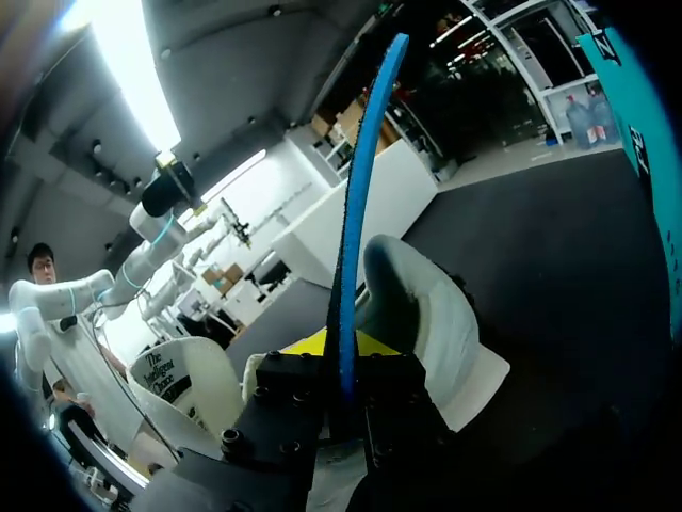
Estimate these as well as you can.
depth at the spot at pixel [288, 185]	4698mm
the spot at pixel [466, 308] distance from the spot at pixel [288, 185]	4987mm
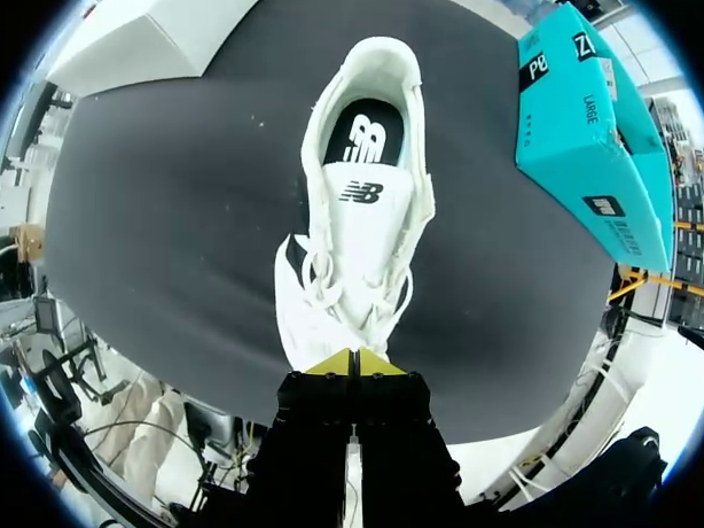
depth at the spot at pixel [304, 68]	202mm
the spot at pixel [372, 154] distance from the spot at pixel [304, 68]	148mm
